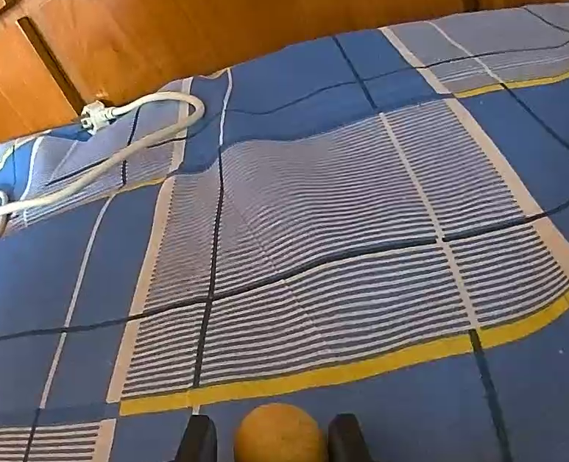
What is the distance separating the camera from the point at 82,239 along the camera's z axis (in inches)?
9.31

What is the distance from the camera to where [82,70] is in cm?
38.9

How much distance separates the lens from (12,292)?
0.753 feet

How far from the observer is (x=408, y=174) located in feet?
0.640

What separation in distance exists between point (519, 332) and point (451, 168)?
3.52 inches

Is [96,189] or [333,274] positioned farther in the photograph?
[96,189]

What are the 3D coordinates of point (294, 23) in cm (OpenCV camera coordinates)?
(1.0, -18.7, 37.4)

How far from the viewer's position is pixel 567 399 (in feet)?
0.299

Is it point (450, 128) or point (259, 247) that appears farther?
point (450, 128)

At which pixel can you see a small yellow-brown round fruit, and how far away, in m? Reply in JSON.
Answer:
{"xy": [282, 456], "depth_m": 0.096}

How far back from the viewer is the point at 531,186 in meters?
0.165

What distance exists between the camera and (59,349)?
183 millimetres

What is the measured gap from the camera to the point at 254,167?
0.237 metres

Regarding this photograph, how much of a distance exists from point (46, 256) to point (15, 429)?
111 mm

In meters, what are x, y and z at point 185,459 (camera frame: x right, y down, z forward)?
(-0.022, 0.050, 0.089)

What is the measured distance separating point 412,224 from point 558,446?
102 mm

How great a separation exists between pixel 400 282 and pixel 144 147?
0.219 meters

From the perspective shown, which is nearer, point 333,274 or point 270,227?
point 333,274
